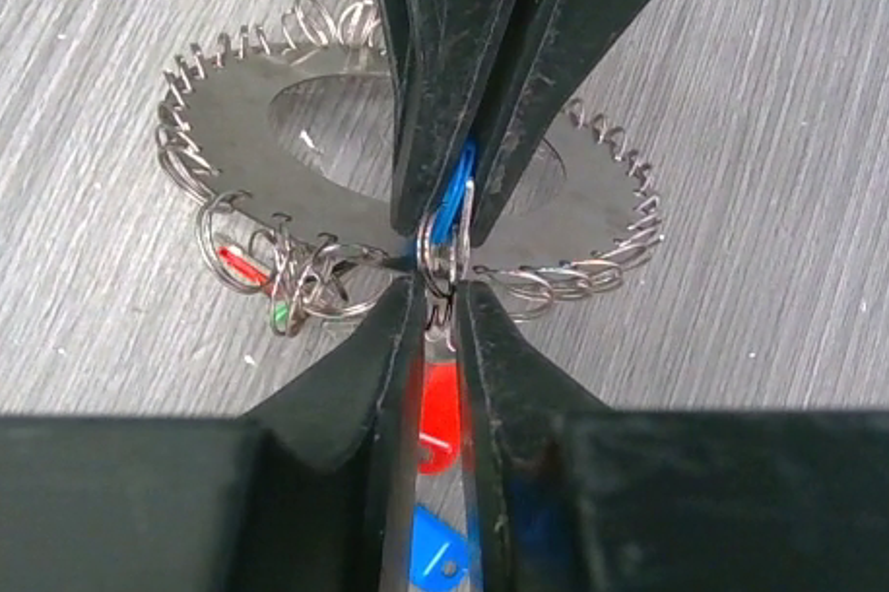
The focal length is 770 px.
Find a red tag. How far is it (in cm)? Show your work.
Location: (441, 398)
Opposite edges: (440, 363), (440, 470)
Span in the image = 470 - 363 = 107 px
Physical span ≈ 3.7 cm
Depth = focal length · physical span / span in the image = 770 · 3.7 / 107 = 26.6 cm
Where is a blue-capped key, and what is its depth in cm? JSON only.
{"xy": [441, 550], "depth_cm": 26.3}
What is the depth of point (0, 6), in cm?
25.7
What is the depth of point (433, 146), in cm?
13.7
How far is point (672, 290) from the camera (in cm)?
29.3
